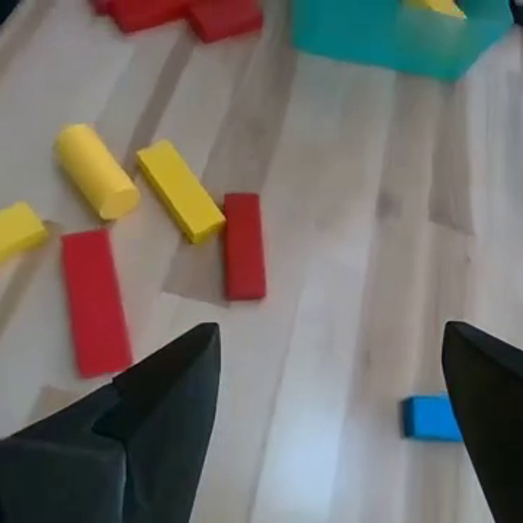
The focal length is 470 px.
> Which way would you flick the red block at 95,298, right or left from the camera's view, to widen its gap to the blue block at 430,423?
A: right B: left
B
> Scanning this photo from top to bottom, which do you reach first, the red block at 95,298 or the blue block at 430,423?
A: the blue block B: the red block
B
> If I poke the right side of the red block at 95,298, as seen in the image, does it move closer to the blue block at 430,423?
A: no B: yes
A
